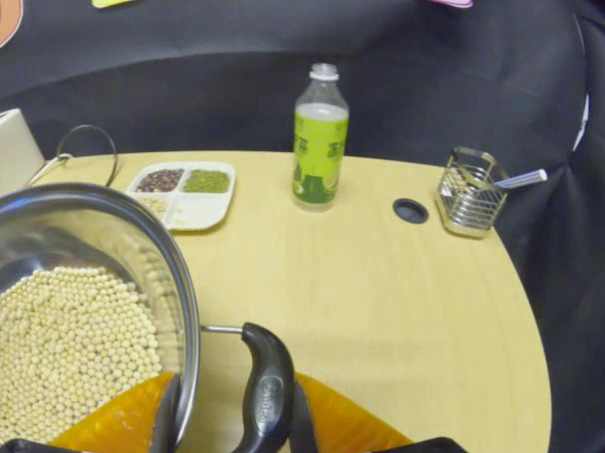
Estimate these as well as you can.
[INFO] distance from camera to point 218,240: 38.6 centimetres
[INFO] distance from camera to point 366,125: 64.3 centimetres
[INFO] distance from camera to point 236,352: 27.2 centimetres
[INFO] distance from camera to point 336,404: 10.6 centimetres
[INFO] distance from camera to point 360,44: 51.5 centimetres
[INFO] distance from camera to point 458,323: 31.8 centimetres
